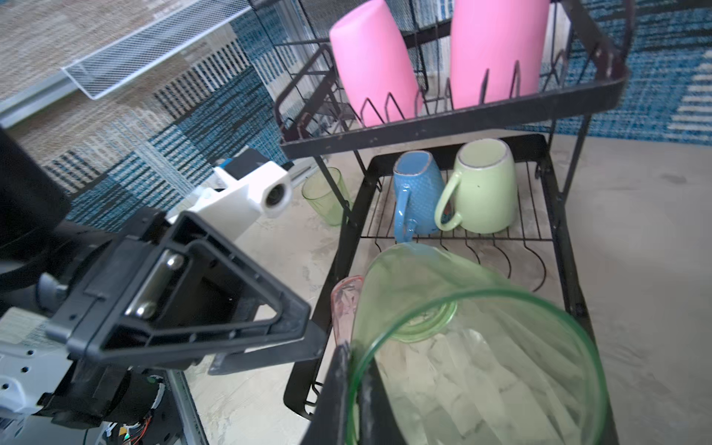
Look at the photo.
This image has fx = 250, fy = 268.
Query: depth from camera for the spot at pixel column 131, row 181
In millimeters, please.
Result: Somewhere near 579 millimeters.
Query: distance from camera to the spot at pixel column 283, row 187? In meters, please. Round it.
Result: It's 0.21 meters away.
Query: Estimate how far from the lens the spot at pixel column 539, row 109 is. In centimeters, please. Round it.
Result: 17 centimeters or so.
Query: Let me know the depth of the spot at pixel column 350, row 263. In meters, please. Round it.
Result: About 0.42 meters from the camera.
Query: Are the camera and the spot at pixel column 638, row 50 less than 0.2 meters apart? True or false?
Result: false
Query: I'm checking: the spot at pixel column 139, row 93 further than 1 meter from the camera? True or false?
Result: false
